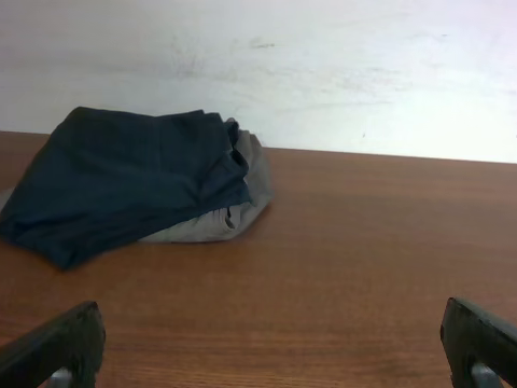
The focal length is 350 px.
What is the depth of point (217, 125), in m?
0.518
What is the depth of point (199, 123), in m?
0.521
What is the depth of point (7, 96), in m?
0.603
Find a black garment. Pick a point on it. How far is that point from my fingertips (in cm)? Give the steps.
Where the fingertips would meet: at (272, 318), depth ≈ 9.5 cm
Black garment: at (129, 172), depth ≈ 39.2 cm
Forward = object depth − fingertip depth = 39.2 − 9.5 = 29.7 cm
Right of the fingertips ≈ -16.4 cm
Down from the fingertips ≈ -5.8 cm
Distance = √(forward² + right² + down²) = √(29.7² + (-16.4)² + (-5.8)²) = 34.4 cm
